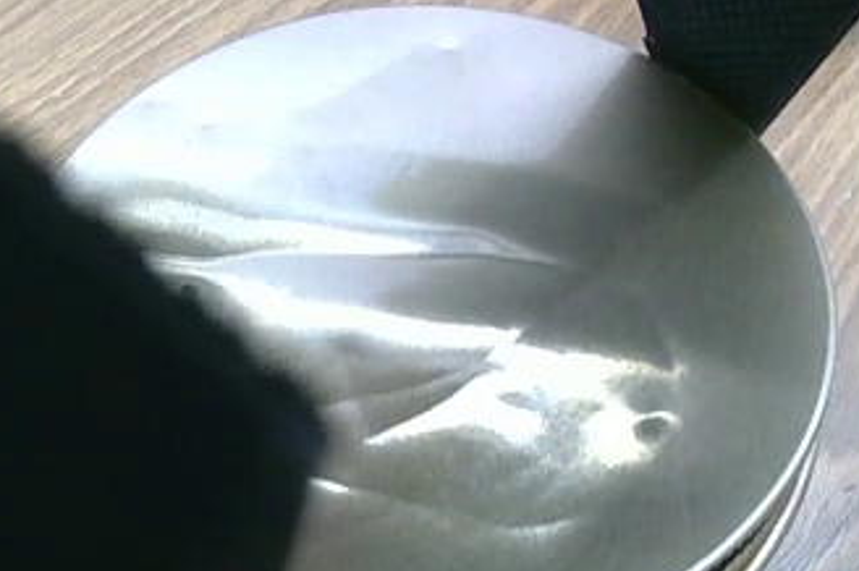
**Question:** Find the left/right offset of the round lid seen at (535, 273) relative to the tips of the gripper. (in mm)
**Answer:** 12 millimeters right

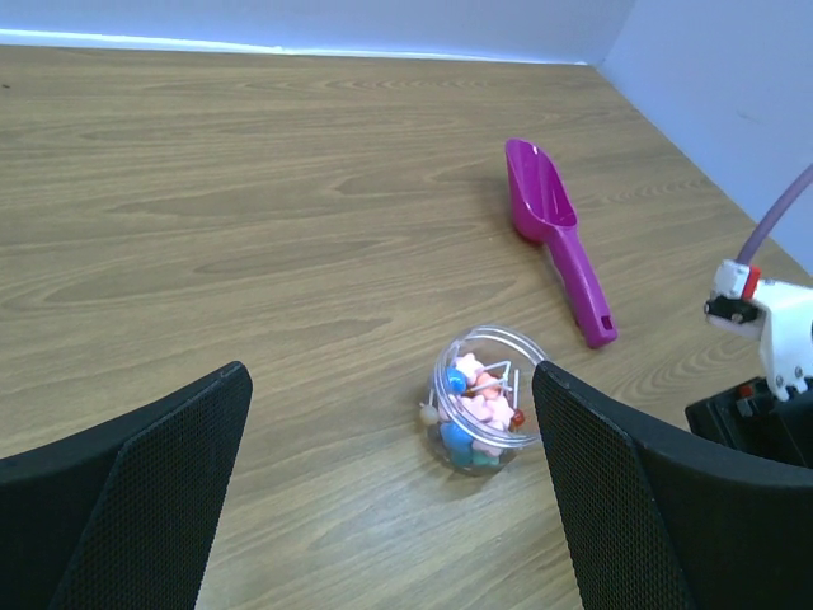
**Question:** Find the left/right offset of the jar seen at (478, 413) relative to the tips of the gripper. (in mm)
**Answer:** 51 millimeters right

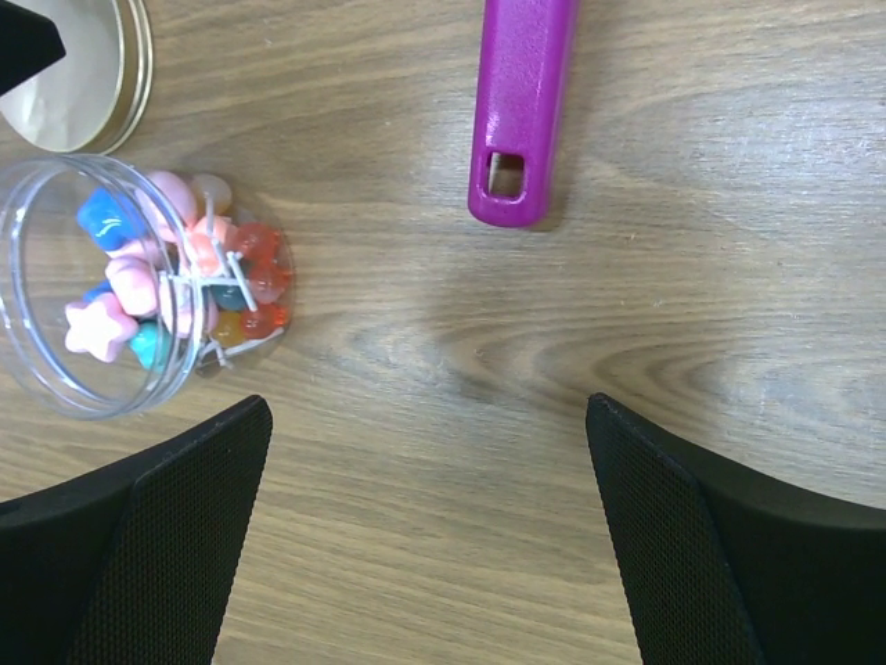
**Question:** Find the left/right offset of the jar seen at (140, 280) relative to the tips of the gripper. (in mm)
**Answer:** 102 millimeters left

